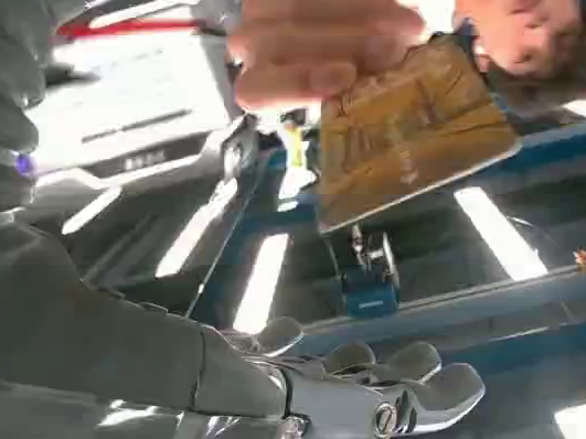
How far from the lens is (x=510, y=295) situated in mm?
2309

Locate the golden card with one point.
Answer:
(407, 130)

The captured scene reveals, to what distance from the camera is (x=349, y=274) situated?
94.23 inches

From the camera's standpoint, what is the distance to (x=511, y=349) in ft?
7.007

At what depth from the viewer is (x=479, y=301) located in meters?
2.359

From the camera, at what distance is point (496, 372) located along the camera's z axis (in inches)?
86.34

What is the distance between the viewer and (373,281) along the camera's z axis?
234.4 centimetres
